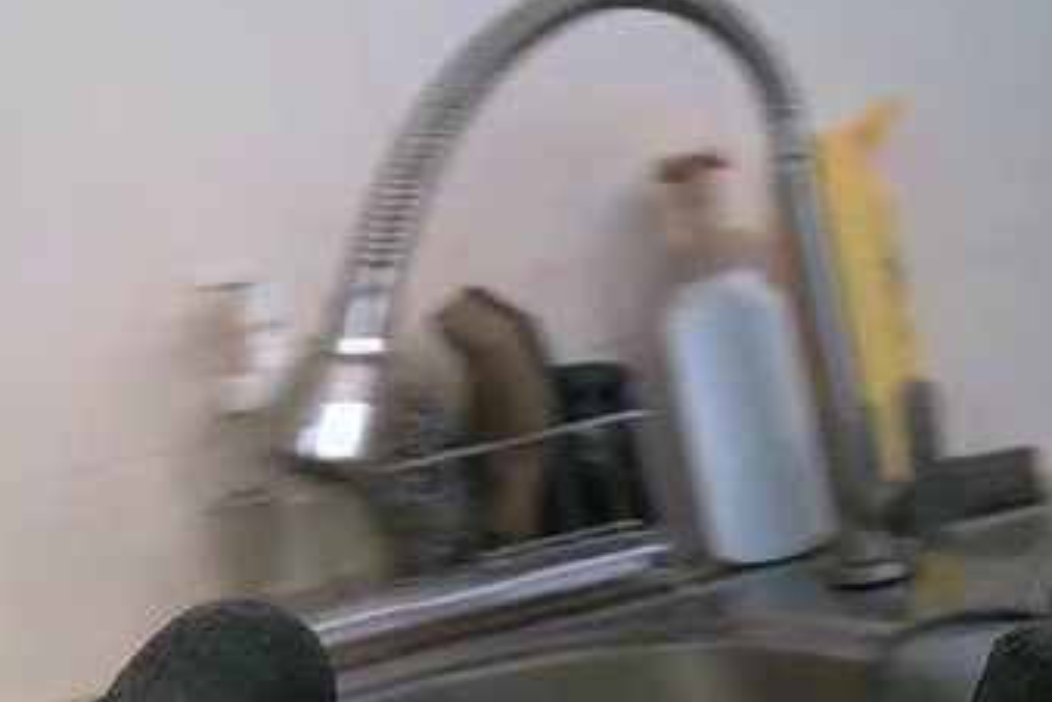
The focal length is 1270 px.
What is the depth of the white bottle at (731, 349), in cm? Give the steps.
Physical size ~ 18.9 cm
Edges: (692, 158), (775, 559)
Size in the image = sqrt((775 - 692)**2 + (559 - 158)**2) = 409 px
Depth = focal length * physical size / size in the image = 1270 * 18.9 / 409 = 58.7 cm
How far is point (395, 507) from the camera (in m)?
0.581
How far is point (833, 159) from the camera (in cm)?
59.4
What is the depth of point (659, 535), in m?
0.585
